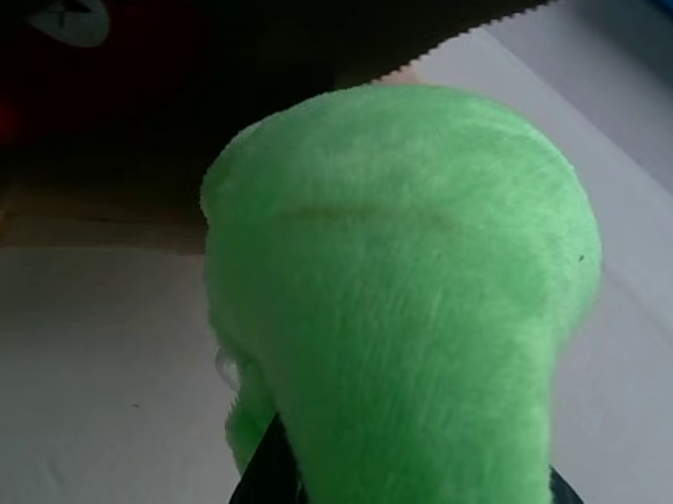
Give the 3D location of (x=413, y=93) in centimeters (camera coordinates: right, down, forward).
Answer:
(1.0, -2.0, 8.5)

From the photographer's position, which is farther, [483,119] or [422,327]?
[483,119]

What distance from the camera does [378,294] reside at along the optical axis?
6.1 cm

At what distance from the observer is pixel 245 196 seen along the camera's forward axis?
7.7cm

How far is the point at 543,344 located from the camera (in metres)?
0.063

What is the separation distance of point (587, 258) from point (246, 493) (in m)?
0.048

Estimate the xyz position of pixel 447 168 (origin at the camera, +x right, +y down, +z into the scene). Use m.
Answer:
(0.012, -0.009, 0.070)

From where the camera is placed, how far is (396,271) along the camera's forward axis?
6.1cm

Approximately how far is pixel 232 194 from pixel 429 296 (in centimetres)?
3.1

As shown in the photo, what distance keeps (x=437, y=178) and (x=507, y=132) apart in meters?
0.018

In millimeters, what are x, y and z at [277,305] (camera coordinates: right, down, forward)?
(-6, 6, 66)

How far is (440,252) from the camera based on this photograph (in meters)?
0.063

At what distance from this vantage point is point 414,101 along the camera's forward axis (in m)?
0.082

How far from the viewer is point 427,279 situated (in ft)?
0.200

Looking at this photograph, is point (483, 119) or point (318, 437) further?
point (483, 119)

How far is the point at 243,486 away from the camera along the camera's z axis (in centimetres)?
6.6

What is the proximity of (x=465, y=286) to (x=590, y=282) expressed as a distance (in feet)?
0.087

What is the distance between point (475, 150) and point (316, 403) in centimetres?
3.5

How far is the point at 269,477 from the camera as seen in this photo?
0.214 feet
